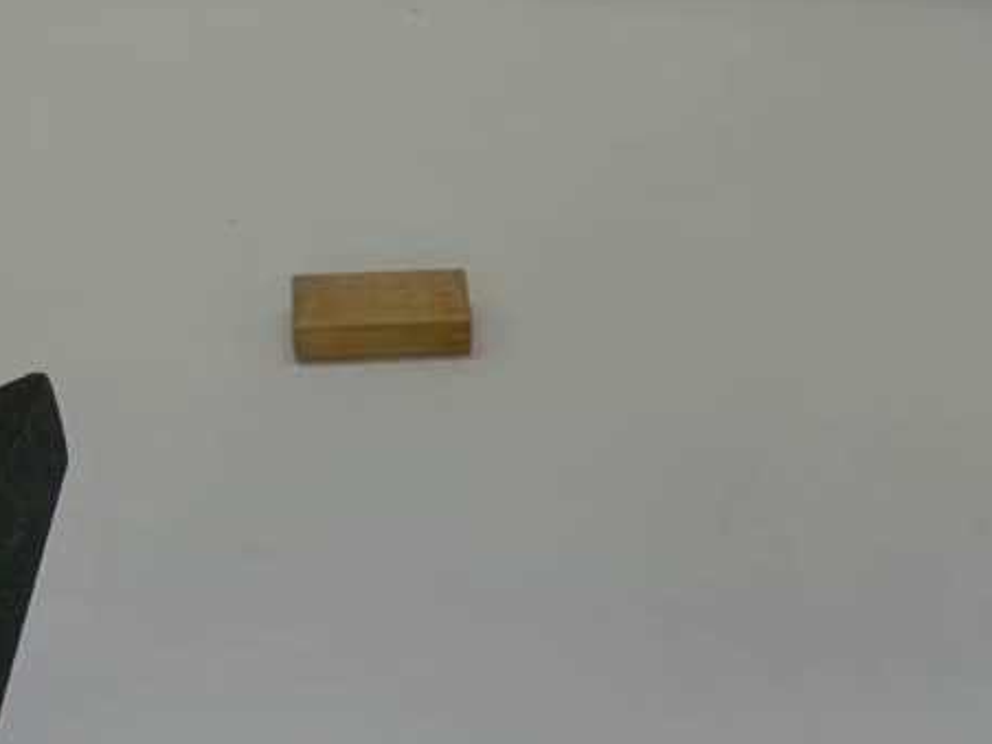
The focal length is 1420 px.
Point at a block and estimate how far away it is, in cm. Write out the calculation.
Pixel: (367, 314)
Endpoints: (292, 319), (469, 311)
Size in pixels = √((469 − 292)² + (319 − 311)²) = 177 px
Real size ≈ 5.6 cm
Depth = focal length × real size / size in pixels = 1420 × 5.6 / 177 = 44.9 cm
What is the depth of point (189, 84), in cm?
57.7
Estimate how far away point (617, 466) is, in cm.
42.1
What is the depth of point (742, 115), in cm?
56.5
